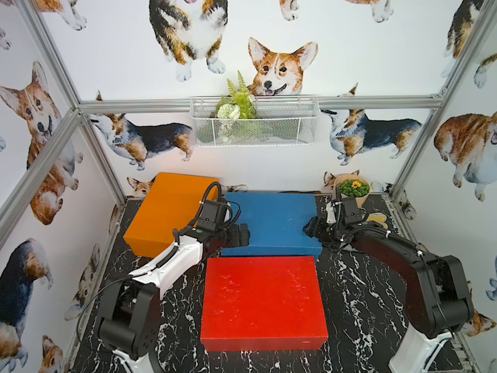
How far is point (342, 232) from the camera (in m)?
0.740
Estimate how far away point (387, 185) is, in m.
1.256
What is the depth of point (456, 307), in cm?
50.8
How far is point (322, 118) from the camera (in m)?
1.006
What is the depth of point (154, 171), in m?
1.172
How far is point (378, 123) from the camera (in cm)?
103.6
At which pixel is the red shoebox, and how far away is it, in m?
(278, 303), 0.792 m
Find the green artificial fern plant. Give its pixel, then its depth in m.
(238, 105), 0.840 m
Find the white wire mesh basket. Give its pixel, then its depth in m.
(217, 121), 0.855 m
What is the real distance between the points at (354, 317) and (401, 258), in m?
0.403
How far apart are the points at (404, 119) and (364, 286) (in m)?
0.599
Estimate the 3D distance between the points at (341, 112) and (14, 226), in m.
1.002
